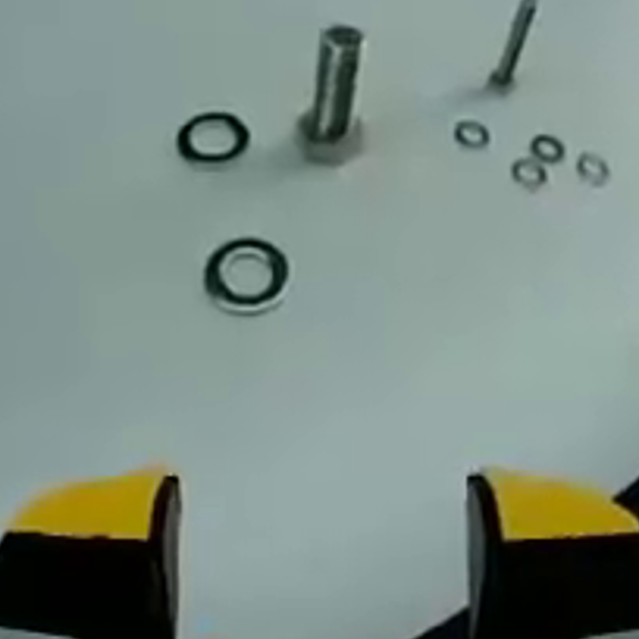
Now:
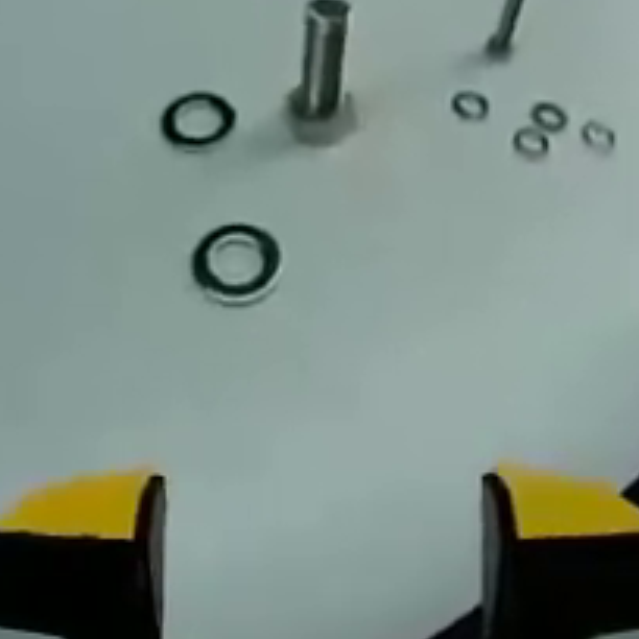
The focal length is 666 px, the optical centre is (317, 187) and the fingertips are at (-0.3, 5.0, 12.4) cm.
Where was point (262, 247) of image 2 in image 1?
[272, 261]
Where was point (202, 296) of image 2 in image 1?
[212, 306]
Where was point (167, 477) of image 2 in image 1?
[180, 478]
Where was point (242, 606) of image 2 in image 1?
[247, 599]
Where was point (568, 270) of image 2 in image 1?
[560, 295]
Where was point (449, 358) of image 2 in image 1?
[446, 373]
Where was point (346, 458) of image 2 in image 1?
[346, 463]
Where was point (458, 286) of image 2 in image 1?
[457, 306]
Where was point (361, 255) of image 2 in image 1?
[367, 272]
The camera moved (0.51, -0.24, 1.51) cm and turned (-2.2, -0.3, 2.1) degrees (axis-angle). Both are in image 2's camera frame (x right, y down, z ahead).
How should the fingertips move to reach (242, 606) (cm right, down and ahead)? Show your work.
Match in image 1: (247, 599)
Lens distortion: large, but it has little effect on this depth
Corrected for the turn = (247, 599) rotated by (2.2, 0.3, -2.1) degrees = (266, 566)
Disparity in y = 566 − 606 = -40 px
Pixels from centre = 566 − 187 = 379 px
Depth = (focal length × move down − pixels from centre × move ahead) ÷ disparity = (666 × (-0.24) − 379 × 1.51) ÷ (-40) = (-159.84 − 572.29) ÷ (-40) = -732.13 ÷ (-40) = 18.3 cm
Right of the camera ≈ -2.4 cm
Down from the camera ≈ 13.5 cm
Offset = (right, down, depth) − fingertips = (-2.4, 13.5, 18.3) − (-0.3, 5.0, 12.4) = (-2.1, 8.5, 5.9) cm
If I closed now, would that point be between the fingertips? no
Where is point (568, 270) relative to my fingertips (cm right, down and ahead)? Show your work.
Match in image 1: (560, 295)
Lens distortion: too large to triangulate
Depth by eye ≈ 27.4 cm
Right of the camera ≈ 10.9 cm
Down from the camera ≈ 3.6 cm
Offset = (right, down, depth) − fingertips = (10.9, 3.6, 27.4) − (-0.3, 5.0, 12.4) = (11.2, -1.4, 15.0) cm
If I closed now, would that point be between the fingertips? no
